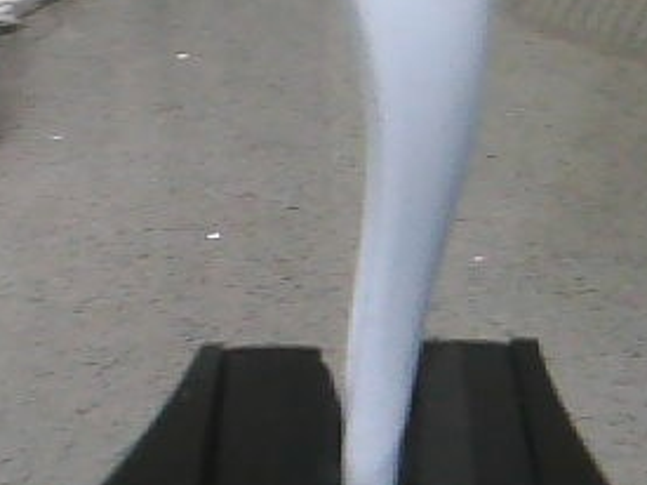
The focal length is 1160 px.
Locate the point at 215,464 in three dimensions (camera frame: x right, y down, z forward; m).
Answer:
(-0.009, 0.018, 0.099)

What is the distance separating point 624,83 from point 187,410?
71.2cm

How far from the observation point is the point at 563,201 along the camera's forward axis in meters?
0.660

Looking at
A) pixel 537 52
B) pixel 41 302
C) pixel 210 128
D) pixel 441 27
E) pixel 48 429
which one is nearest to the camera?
pixel 441 27

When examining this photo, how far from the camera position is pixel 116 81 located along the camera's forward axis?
792 mm

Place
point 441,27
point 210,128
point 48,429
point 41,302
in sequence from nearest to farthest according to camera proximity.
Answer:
point 441,27 → point 48,429 → point 41,302 → point 210,128

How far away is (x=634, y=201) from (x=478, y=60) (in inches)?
22.82

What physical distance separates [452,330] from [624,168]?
0.620 ft

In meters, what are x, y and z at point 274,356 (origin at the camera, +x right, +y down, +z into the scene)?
(-0.005, 0.011, 0.116)

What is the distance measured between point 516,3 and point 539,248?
32.0 centimetres

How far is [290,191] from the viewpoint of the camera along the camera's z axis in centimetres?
67.3

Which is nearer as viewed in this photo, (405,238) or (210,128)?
(405,238)

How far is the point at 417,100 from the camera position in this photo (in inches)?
3.89

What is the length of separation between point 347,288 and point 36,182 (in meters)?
0.208

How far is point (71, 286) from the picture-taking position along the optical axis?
0.605 meters

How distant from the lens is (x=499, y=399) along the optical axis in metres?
0.108

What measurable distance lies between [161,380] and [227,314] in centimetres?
5.4

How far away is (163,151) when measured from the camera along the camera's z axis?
0.712 metres

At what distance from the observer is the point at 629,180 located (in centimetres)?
67.5

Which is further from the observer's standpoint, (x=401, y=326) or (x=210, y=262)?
(x=210, y=262)

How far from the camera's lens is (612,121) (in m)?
0.733

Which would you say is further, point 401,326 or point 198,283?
point 198,283

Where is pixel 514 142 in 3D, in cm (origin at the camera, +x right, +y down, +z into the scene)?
(11.8, -6.2, 71.4)
